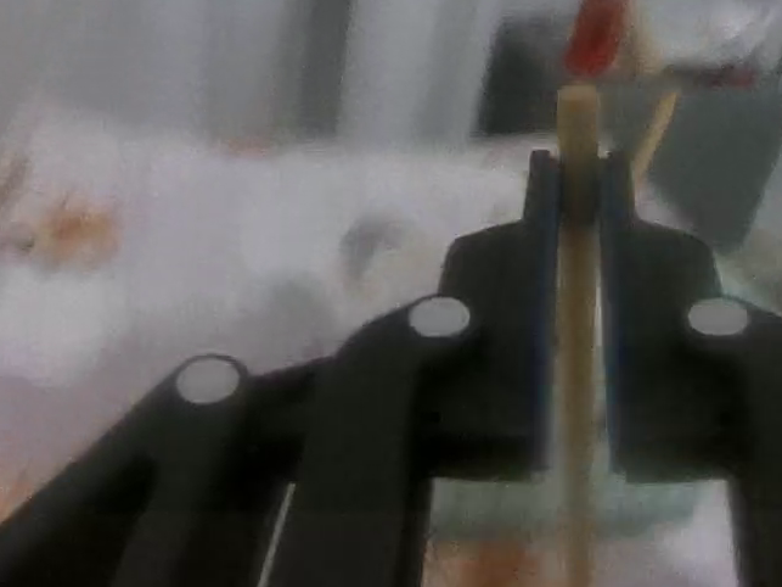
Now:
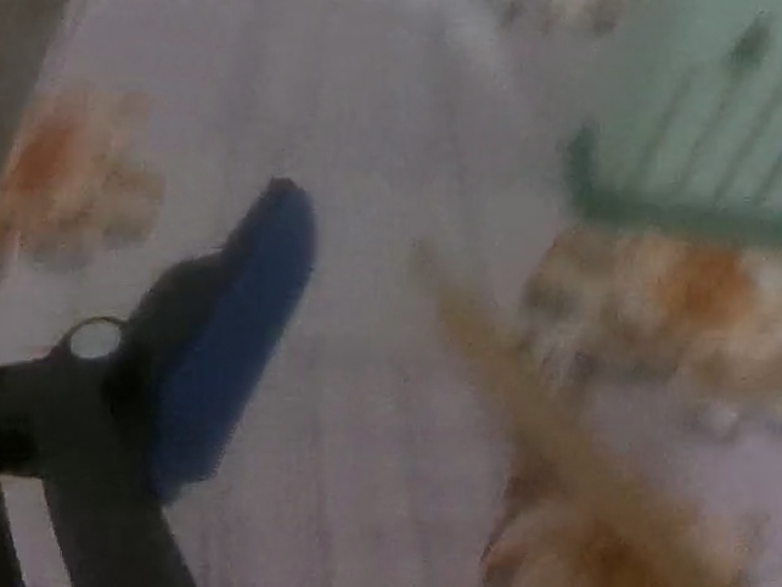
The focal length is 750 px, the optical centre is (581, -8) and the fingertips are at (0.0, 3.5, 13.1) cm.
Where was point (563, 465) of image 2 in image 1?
out of view
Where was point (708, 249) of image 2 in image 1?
[496, 548]
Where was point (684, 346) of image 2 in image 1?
out of view
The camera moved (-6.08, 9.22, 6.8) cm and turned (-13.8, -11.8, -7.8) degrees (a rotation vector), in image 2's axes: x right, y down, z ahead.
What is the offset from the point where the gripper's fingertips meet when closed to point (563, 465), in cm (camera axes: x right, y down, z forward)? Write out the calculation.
In image 1: out of view, so can't triangulate
Depth: about 20.7 cm
Right of the camera: about -0.6 cm
Down from the camera: about 15.2 cm
Offset = (right, down, depth) - fingertips = (-0.6, 15.2, 20.7) - (0.0, 3.5, 13.1) = (-0.6, 11.7, 7.6) cm
If I closed now, would that point be between the fingertips? no
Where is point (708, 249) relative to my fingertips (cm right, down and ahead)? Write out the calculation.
In image 1: (496, 548)
Lens distortion: too large to triangulate
Depth: about 31.2 cm
Right of the camera: about 5.6 cm
Down from the camera: about 11.2 cm
Offset = (right, down, depth) - fingertips = (5.6, 11.2, 31.2) - (0.0, 3.5, 13.1) = (5.6, 7.7, 18.1) cm
If I closed now, would that point be between the fingertips? no
